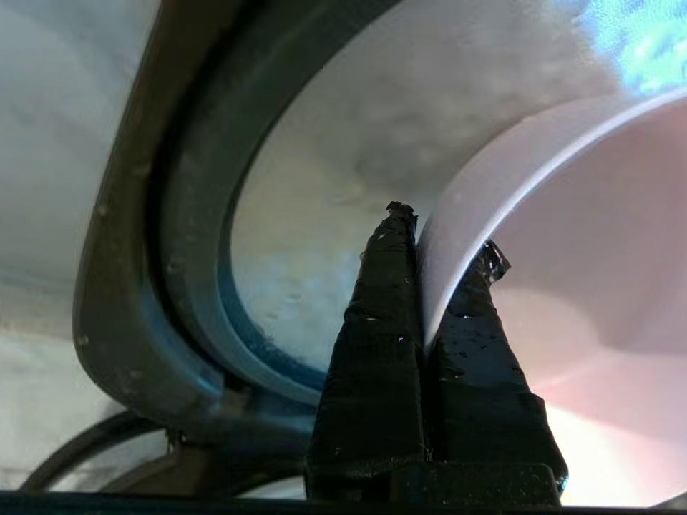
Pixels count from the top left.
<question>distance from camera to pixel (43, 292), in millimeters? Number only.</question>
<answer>345</answer>
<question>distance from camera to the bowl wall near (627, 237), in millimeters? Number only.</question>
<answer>163</answer>
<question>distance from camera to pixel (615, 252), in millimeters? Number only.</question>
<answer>166</answer>
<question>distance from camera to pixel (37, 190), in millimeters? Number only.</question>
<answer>302</answer>
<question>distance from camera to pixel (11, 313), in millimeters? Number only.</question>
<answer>348</answer>
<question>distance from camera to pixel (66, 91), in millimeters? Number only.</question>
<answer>273</answer>
